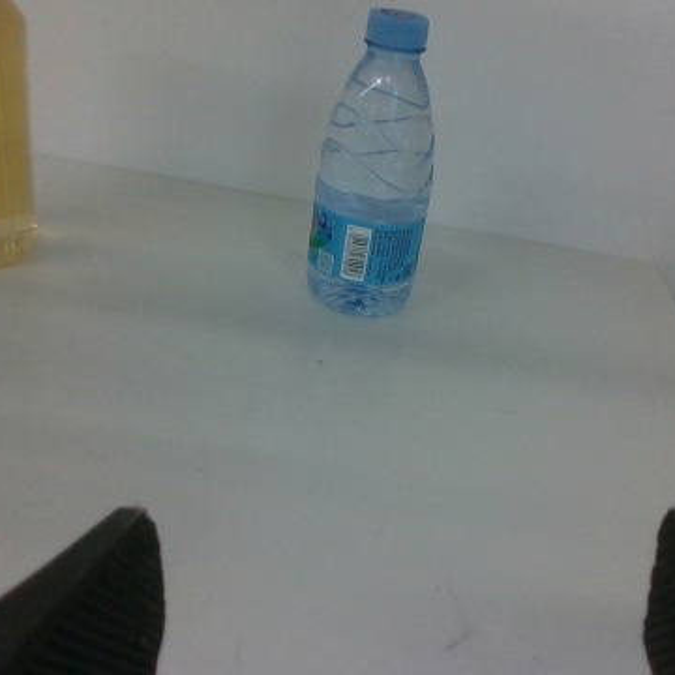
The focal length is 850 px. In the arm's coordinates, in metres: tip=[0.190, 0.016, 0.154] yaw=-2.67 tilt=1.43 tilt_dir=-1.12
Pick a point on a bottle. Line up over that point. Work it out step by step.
Bottle: at (377, 149)
Where the gripper would land: below the picture
Offset right in the picture: about 0.003 m
Offset up in the picture: about 0.350 m
Picture right, in the arm's axes = (cos(yaw), sin(yaw)) = (cos(-2.67), sin(-2.67)) = (-0.891, -0.454)
Picture up, in the arm's axes = (-sin(yaw), cos(yaw)) = (0.454, -0.891)
Move = offset right * picture right + offset up * picture up = 0.003 * (-0.891, -0.454) + 0.350 * (0.454, -0.891) = (0.156, -0.313) m
Goal = tip + move = (0.190, 0.016) + (0.156, -0.313) = (0.346, -0.297) m
Length of the move = sqrt(0.156^2 + (-0.313)^2) = 0.350 m
Lined up before the move (within 0.02 m)? 0.350 >= 0.02, so no
